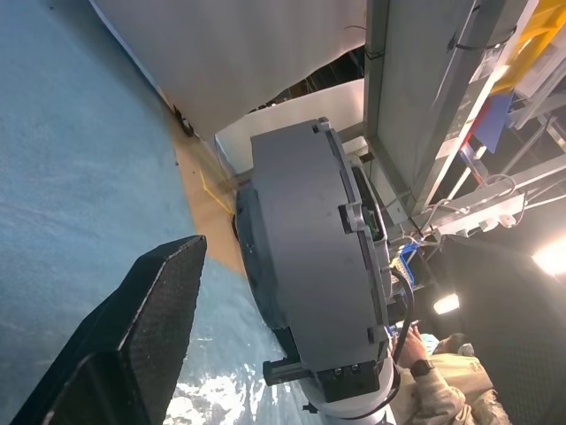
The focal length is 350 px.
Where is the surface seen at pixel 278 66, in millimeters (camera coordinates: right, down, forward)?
(-14, -283, 655)

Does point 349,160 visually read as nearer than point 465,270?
No

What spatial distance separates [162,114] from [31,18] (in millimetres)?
273

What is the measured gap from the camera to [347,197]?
10.1cm

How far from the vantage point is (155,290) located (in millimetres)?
70

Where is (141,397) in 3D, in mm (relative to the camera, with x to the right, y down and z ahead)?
(-27, 34, 64)

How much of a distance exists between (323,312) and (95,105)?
1.158ft

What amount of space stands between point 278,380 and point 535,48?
0.554 meters

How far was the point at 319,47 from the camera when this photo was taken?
668 millimetres

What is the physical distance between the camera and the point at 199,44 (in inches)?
21.43

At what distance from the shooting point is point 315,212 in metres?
0.100

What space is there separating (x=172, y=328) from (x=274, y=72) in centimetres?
65.5

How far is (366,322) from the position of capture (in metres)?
0.100

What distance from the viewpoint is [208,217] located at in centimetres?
60.2

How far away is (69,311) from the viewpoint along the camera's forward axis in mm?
203

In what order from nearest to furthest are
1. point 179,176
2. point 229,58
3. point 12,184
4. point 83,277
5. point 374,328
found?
point 374,328, point 12,184, point 83,277, point 179,176, point 229,58

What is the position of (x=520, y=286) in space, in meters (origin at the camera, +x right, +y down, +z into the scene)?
(0.051, 0.015, 0.074)

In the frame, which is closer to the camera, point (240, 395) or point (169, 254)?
point (169, 254)

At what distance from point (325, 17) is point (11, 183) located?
59.1 centimetres

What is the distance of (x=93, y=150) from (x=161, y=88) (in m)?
0.321

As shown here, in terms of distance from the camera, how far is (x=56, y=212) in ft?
0.748

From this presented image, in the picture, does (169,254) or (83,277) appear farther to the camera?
(83,277)

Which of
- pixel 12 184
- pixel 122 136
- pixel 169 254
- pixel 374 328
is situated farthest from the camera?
pixel 122 136
